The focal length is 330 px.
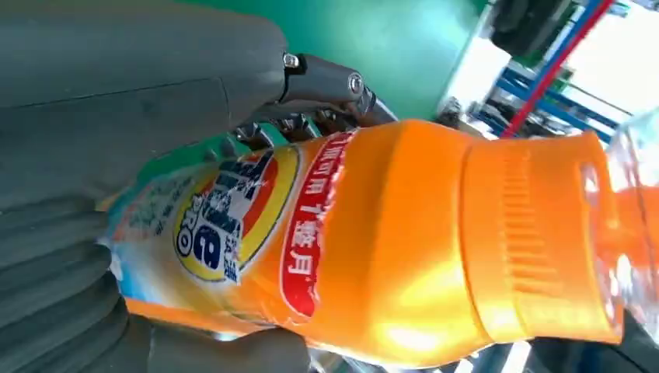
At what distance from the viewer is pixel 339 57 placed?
0.385 metres

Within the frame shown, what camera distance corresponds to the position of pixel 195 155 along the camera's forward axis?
29.9 cm

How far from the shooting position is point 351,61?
0.407 meters

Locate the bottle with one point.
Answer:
(374, 248)
